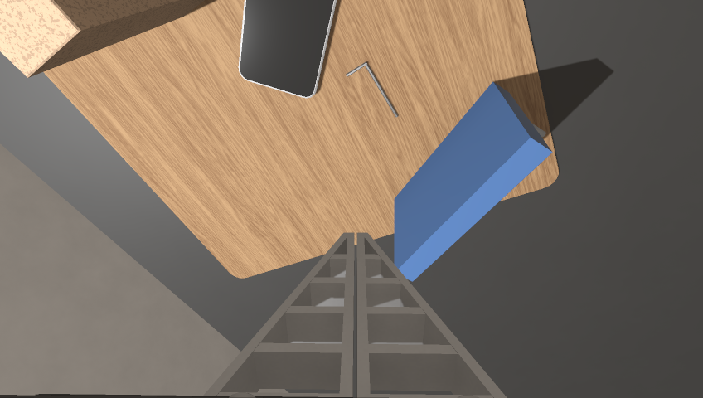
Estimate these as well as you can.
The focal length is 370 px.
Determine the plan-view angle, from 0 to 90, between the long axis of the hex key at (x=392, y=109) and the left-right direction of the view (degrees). 57
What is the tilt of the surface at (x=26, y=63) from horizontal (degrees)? 0
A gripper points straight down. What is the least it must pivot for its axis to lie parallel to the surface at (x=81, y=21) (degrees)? 0
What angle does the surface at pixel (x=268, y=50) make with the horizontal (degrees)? 0
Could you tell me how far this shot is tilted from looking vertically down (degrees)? 36
